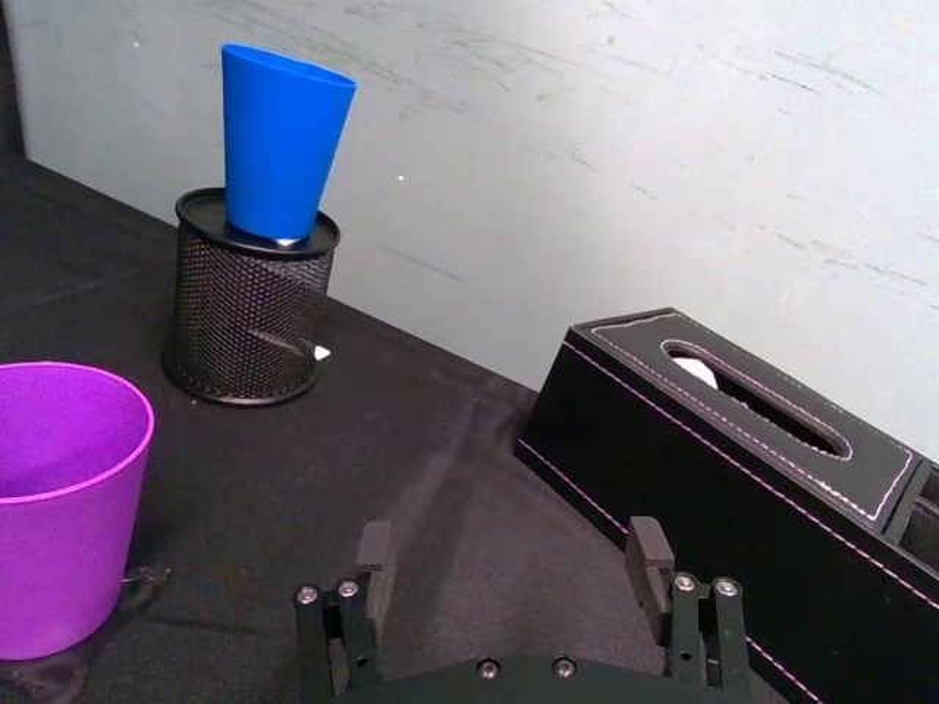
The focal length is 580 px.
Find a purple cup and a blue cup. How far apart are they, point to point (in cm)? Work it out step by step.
Purple cup: at (59, 499), depth ≈ 14.4 cm
Blue cup: at (282, 141), depth ≈ 26.6 cm
Offset in the image plane ≈ 13.6 cm
Depth offset = 26.6 − 14.4 = 12.2 cm
Total distance = √(offset in the image plane² + depth offset²) = √(13.6² + 12.2²) = 18.3 cm
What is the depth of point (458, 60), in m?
0.620
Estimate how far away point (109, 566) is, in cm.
18.0
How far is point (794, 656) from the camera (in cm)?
26.6
